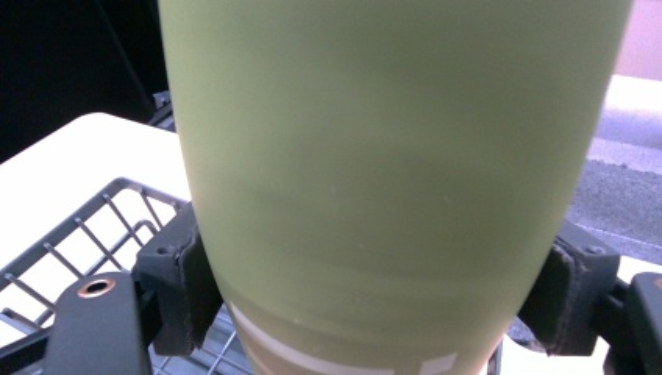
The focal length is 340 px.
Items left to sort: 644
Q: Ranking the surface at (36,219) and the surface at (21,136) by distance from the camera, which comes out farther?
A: the surface at (21,136)
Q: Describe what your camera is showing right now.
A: A large, smooth green container fills the view between two dark gripper fingers, with a dark wire basket on a white surface behind it.
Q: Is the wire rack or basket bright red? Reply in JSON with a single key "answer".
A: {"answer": "no"}
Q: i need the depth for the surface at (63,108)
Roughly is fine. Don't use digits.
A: one hundred two centimetres
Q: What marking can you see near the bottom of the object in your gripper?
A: There is a curved white band near its lower edge.
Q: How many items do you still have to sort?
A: 644 items
